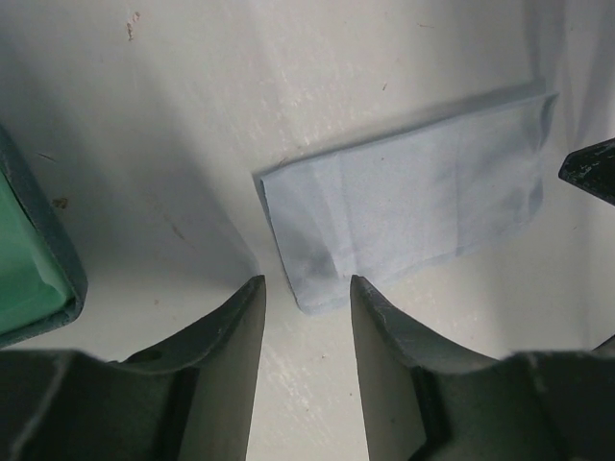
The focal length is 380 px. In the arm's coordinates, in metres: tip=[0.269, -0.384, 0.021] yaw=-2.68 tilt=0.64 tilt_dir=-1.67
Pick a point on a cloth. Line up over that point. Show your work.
Cloth: at (382, 208)
Going straight down, the gripper lands at: (298, 269)
Offset right in the picture ≈ 0.039 m
Offset up in the picture ≈ 0.022 m
Picture right, in the arm's axes = (cos(yaw), sin(yaw)) = (cos(-2.68), sin(-2.68)) = (-0.895, -0.445)
Picture up, in the arm's axes = (-sin(yaw), cos(yaw)) = (0.445, -0.895)
Move = offset right · picture right + offset up · picture up = 0.039 · (-0.895, -0.445) + 0.022 · (0.445, -0.895) = (-0.025, -0.037) m
New position = tip + move = (0.269, -0.384) + (-0.025, -0.037) = (0.244, -0.421) m
Length of the move = √((-0.025)² + (-0.037)²) = 0.045 m
Lined up already (within 0.02 m)? 0.045 ≥ 0.02, so no
